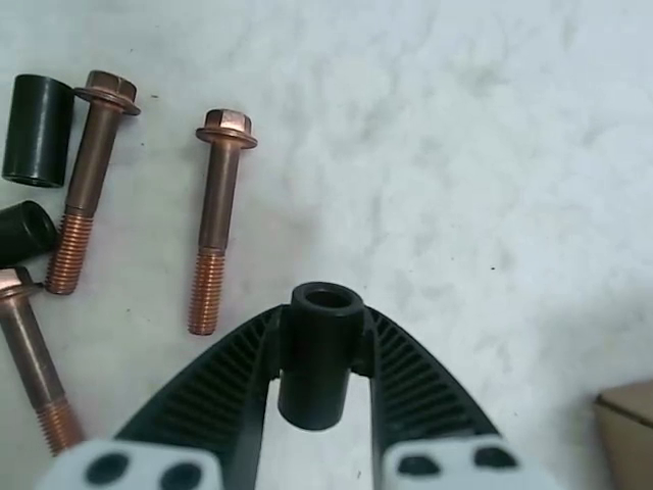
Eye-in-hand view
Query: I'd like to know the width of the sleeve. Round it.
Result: about 2 cm
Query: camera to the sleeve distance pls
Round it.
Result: about 12 cm
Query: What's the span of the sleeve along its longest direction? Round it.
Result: about 4 cm
